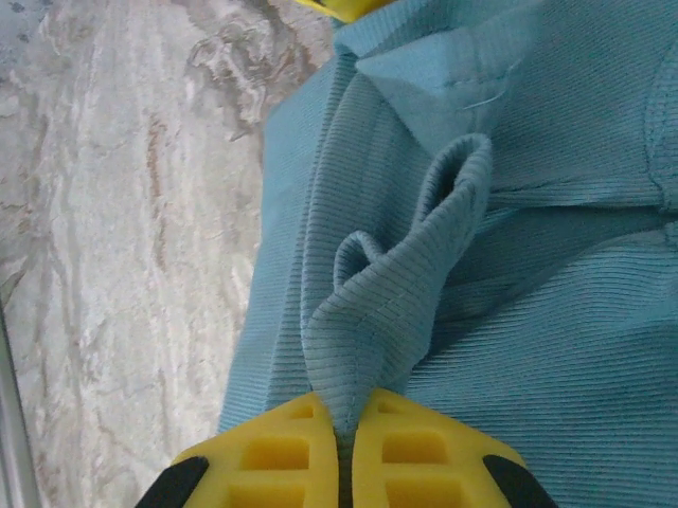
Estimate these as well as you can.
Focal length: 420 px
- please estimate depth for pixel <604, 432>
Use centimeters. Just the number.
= 11.1
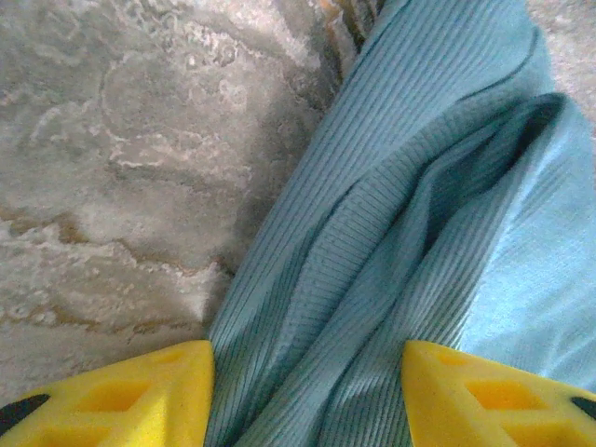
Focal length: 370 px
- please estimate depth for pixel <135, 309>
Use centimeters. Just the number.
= 8.3
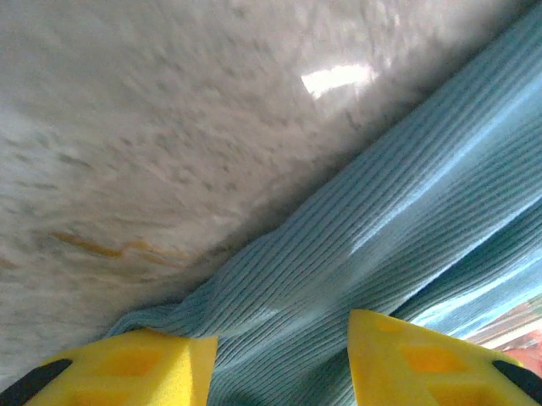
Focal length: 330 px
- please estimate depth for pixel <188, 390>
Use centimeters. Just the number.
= 7.1
